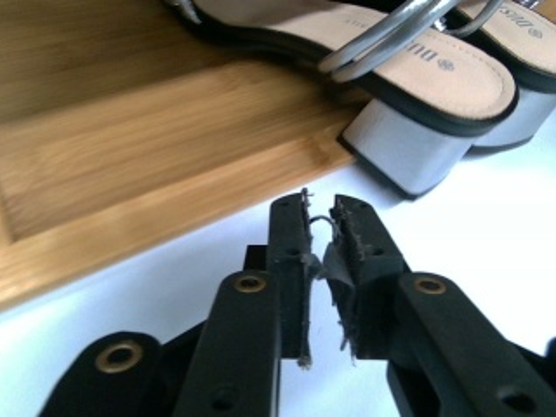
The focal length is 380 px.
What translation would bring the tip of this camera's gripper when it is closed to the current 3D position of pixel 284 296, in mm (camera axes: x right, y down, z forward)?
(-11, 13, -29)

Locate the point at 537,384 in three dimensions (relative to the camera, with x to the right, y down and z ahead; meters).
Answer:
(0.035, 0.024, 0.050)

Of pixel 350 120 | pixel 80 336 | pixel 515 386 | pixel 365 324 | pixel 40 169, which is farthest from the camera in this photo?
pixel 350 120

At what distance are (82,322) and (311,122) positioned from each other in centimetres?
14.0

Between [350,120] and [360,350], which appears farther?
[350,120]

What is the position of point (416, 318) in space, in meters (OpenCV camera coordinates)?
(0.024, 0.019, 0.065)

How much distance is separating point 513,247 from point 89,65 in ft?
0.779

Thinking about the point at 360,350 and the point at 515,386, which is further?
the point at 360,350

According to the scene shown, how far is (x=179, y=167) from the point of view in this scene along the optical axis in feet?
0.571

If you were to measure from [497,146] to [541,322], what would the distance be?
0.101m

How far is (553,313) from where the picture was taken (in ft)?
0.586

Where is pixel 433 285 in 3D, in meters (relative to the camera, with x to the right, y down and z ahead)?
(0.031, 0.015, 0.074)

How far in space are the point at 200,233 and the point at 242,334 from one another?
0.360 feet

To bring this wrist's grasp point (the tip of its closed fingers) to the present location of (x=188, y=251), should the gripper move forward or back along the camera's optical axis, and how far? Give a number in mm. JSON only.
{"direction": "forward", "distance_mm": 50}

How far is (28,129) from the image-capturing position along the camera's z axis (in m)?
0.170

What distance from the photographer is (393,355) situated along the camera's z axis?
81 mm

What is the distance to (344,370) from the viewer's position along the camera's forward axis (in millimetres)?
151

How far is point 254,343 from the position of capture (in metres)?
0.059

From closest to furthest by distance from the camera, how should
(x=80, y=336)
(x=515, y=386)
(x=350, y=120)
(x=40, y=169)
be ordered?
(x=515, y=386) < (x=80, y=336) < (x=40, y=169) < (x=350, y=120)

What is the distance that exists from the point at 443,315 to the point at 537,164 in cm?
20.3

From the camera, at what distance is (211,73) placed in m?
0.204

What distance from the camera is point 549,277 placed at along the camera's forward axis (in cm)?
18.7

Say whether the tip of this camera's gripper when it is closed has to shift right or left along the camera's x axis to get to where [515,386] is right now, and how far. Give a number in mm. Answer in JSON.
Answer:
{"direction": "right", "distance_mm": 19}

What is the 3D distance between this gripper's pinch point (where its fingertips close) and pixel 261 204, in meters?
0.070

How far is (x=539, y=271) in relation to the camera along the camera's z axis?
187 mm

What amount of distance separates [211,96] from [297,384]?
5.66 inches

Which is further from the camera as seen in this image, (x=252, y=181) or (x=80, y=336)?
(x=252, y=181)
